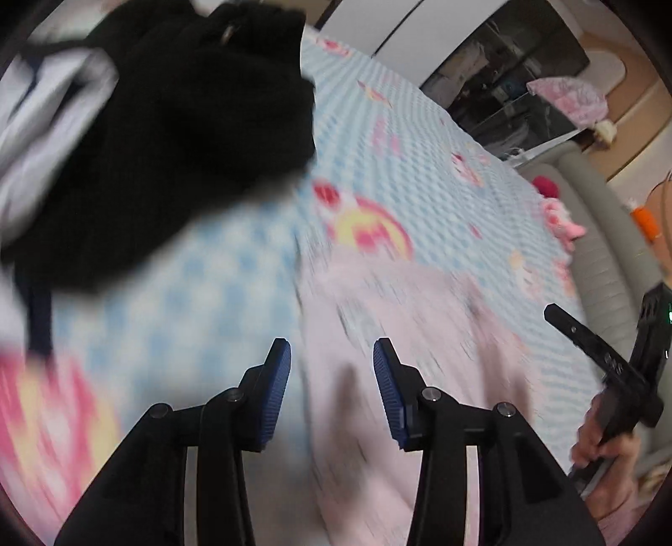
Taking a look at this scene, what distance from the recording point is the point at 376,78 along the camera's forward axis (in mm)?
659

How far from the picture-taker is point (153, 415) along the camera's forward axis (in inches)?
2.37

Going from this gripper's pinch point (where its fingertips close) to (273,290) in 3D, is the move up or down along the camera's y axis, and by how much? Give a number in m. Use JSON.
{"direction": "up", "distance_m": 0.027}

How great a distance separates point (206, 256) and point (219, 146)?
0.07 metres

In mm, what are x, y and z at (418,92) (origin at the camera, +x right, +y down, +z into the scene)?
(351, -740, 786)

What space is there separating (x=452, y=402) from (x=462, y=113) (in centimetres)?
206.2

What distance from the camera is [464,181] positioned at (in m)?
0.55

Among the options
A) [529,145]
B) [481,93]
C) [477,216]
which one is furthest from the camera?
[529,145]

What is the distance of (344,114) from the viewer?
1.235 feet

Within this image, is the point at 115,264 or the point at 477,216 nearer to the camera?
the point at 115,264

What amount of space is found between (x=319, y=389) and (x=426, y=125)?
756 mm

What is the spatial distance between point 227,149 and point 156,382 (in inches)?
5.46

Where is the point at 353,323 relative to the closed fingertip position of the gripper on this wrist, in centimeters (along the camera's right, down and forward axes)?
(1.6, -0.3, 5.1)

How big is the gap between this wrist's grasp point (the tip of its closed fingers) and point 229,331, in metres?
0.06

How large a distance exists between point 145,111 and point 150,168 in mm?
37

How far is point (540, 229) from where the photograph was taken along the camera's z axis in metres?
0.63

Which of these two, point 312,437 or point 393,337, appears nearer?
point 312,437

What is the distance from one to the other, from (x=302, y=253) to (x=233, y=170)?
7.9 centimetres

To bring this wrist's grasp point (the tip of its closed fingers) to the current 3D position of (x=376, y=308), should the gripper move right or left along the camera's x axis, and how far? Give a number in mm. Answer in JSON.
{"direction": "right", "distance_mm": 37}

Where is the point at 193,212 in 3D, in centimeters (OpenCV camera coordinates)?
(-8.6, -4.1, 14.2)

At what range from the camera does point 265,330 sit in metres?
0.14

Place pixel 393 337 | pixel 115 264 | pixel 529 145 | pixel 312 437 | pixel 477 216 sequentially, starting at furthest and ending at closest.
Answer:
pixel 529 145 → pixel 477 216 → pixel 393 337 → pixel 312 437 → pixel 115 264

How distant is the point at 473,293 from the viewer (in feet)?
1.03

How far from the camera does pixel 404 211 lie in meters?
0.31

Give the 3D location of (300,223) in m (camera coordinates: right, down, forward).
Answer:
(-0.024, -0.045, 0.207)

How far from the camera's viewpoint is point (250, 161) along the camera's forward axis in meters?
0.15

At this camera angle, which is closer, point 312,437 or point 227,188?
point 312,437
